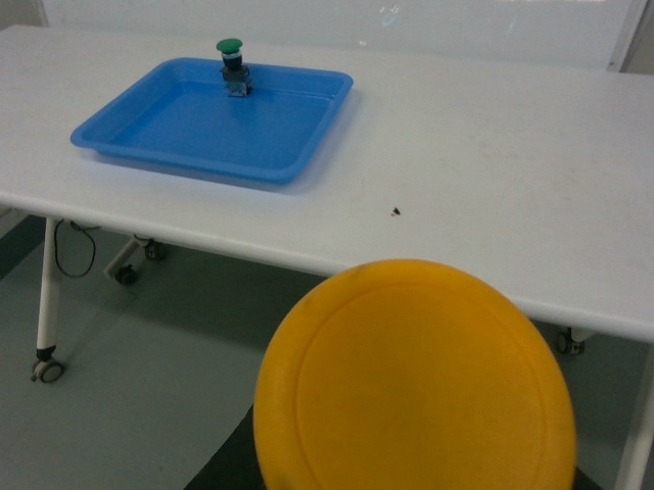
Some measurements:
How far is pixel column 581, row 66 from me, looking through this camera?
roughly 0.667 m
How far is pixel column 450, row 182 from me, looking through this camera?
roughly 0.482 m
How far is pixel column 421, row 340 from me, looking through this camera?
roughly 0.075 m
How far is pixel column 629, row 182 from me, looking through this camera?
roughly 0.470 m
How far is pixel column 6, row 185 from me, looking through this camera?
roughly 0.518 m
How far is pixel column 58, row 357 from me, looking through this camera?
roughly 1.185 m
